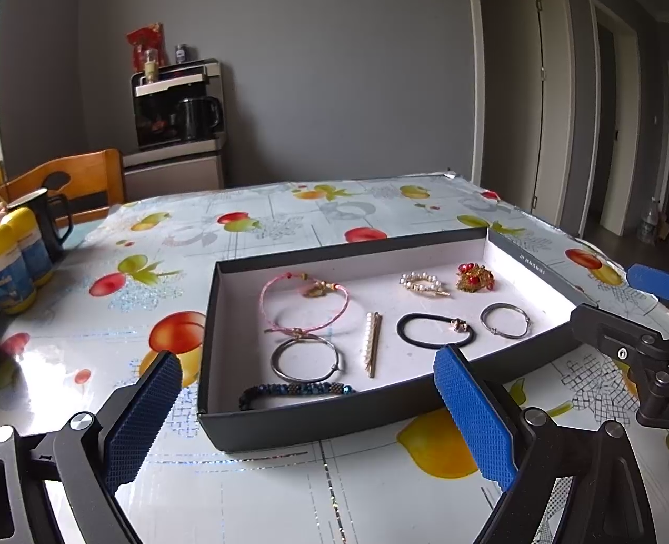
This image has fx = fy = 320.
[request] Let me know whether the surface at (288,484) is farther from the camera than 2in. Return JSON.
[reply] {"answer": true}
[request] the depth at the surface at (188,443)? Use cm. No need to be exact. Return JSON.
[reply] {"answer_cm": 16}
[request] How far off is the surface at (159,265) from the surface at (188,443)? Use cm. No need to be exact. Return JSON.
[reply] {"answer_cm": 26}
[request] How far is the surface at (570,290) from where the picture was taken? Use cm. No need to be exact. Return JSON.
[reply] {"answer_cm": 23}
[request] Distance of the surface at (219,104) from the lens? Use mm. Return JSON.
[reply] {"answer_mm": 1173}
